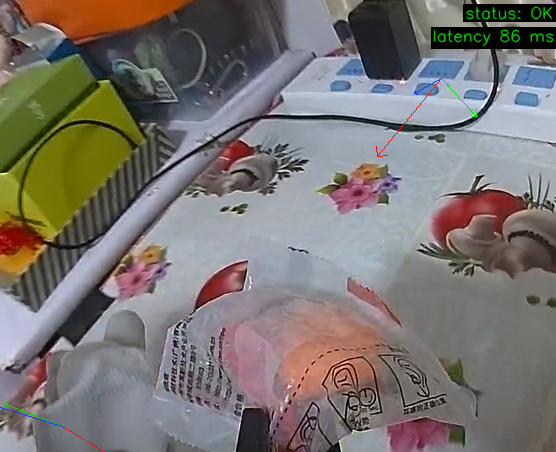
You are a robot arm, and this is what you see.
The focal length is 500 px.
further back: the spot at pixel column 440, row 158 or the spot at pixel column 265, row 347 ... the spot at pixel column 440, row 158
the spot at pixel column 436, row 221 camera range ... 31.1 centimeters
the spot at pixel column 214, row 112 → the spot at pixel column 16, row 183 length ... 23.2 centimeters
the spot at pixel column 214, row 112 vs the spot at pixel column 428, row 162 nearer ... the spot at pixel column 428, row 162
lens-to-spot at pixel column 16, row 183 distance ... 41.5 centimeters
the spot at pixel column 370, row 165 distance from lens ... 37.6 centimeters
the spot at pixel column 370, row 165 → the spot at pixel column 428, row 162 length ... 4.5 centimeters
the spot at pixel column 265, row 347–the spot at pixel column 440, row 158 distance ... 27.7 centimeters
